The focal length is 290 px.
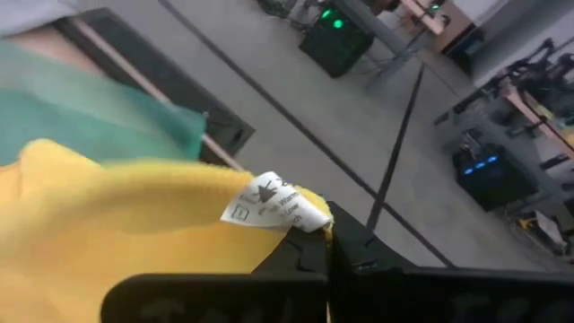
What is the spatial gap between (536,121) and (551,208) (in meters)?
1.275

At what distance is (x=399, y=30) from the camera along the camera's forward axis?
8.459ft

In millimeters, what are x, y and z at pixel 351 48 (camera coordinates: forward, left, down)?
(2517, -545, -994)

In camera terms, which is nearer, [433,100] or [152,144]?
[152,144]

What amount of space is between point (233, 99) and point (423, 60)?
3.567m

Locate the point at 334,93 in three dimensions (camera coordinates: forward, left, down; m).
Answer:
(2.586, -0.415, -0.613)

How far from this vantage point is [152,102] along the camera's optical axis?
40.6cm

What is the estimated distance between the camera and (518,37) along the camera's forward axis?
3.657 meters

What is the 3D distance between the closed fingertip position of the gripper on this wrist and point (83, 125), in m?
0.397

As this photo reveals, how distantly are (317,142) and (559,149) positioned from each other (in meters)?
2.303

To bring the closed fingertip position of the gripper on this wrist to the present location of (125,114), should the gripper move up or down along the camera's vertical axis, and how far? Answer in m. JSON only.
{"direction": "up", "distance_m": 0.089}

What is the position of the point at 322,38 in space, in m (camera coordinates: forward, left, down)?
(2.565, -0.303, -1.100)

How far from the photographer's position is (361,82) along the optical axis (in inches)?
117.59

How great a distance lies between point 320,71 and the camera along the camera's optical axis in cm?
267.0

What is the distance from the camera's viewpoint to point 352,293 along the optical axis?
0.065m

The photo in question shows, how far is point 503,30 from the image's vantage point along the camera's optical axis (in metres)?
3.848

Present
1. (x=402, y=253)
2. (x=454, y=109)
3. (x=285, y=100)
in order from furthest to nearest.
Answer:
1. (x=454, y=109)
2. (x=285, y=100)
3. (x=402, y=253)

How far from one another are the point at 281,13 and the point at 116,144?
2.825 meters

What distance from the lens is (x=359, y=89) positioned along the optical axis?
2877 mm

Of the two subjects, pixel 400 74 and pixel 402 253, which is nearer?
pixel 402 253

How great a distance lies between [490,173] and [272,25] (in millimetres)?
2436

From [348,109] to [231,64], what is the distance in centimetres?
107.5

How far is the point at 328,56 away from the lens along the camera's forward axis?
2618mm

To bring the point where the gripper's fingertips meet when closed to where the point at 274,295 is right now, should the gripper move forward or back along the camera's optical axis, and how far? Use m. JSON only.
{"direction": "back", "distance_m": 0.074}

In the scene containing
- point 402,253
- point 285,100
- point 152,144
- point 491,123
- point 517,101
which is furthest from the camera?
point 491,123

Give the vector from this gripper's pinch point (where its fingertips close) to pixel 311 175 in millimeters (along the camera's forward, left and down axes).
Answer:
(1768, -141, 61)

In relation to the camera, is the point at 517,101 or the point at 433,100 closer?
the point at 517,101
